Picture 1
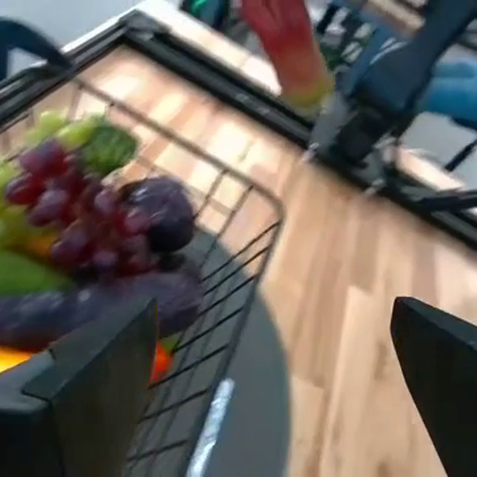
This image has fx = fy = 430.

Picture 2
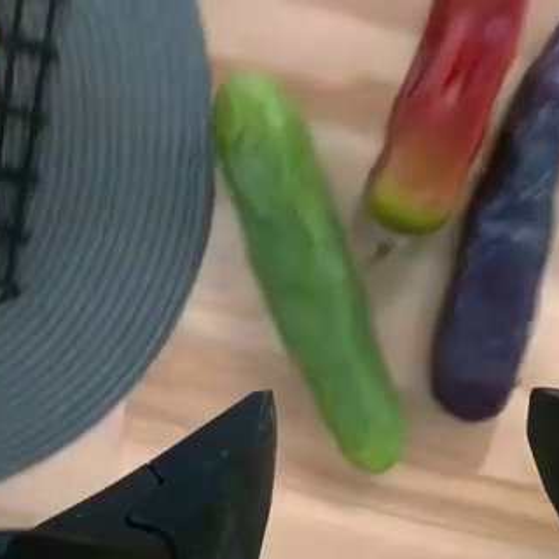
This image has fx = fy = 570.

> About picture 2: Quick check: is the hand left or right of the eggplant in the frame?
Left.
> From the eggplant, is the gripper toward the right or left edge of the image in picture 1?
Right.
